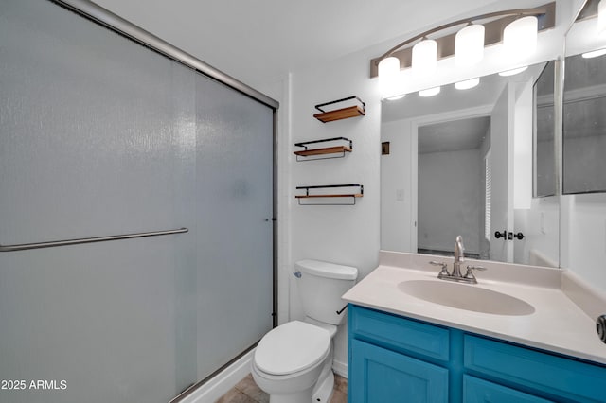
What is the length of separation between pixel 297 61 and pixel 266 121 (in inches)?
19.4

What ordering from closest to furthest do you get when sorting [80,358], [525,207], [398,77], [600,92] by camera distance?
[600,92] < [80,358] < [525,207] < [398,77]

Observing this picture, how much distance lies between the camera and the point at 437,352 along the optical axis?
88 cm

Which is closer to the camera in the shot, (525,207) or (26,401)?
(26,401)

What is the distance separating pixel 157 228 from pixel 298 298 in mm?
1141

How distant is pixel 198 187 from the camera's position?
1473mm

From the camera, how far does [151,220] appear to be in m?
1.25

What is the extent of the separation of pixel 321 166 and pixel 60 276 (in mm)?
1485

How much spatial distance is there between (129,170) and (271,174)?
1.04 meters

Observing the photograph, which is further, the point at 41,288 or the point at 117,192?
the point at 117,192

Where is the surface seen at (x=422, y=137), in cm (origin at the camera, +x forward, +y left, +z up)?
(149, -73, 39)

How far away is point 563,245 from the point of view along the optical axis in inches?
43.1

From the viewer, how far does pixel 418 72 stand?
4.50 feet

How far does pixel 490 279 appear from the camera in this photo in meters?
1.25

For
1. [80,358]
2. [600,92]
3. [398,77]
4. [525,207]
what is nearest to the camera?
[600,92]

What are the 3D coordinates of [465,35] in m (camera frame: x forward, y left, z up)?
(1.22, -0.81, 0.83)

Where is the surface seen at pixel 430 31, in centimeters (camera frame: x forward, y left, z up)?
(131, -68, 91)

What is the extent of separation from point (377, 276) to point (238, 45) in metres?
1.67

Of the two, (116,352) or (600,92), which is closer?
(600,92)

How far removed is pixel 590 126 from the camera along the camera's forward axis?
0.87m

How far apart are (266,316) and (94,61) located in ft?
6.22

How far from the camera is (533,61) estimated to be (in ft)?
3.87

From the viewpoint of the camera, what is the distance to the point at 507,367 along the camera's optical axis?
2.54 feet
